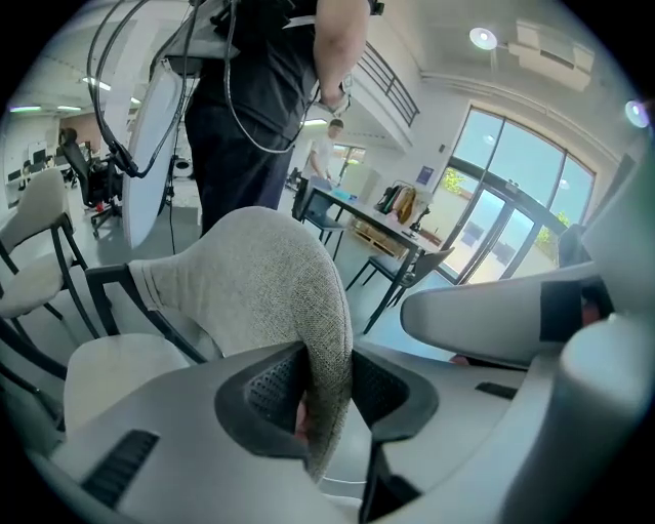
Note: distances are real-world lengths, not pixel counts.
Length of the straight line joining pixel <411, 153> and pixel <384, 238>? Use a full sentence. Pixel <411, 153> and pixel <384, 238> sit about 252.5 centimeters from each other.
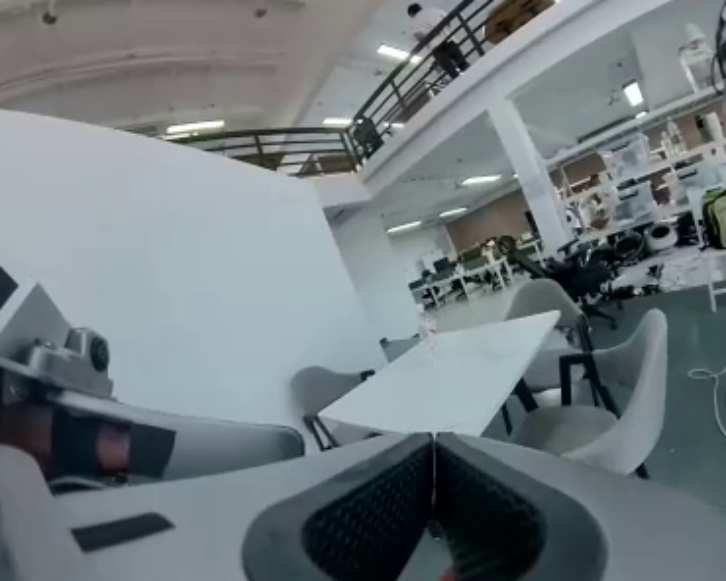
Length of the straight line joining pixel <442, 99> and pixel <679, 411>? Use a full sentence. Pixel <442, 99> and pixel <679, 411> sit about 354.4 centimeters from each other.
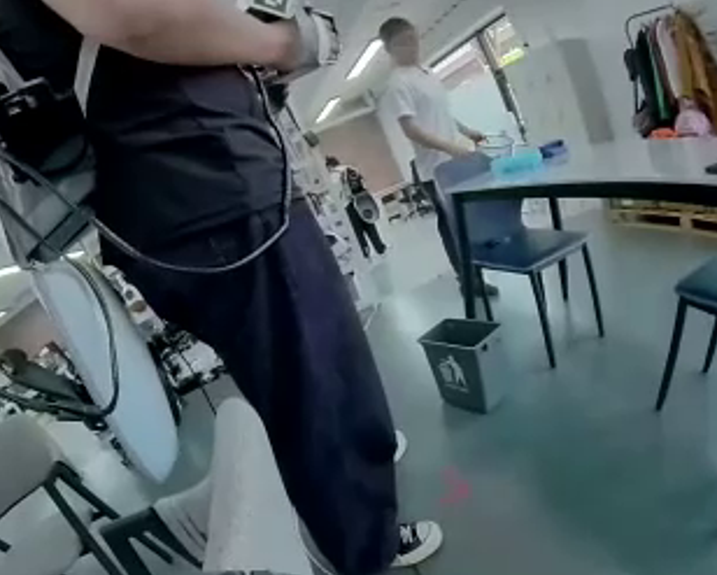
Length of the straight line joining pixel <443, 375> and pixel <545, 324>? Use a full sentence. Pixel <443, 375> and pixel <545, 324> sit about 45.4 centimeters from each other.
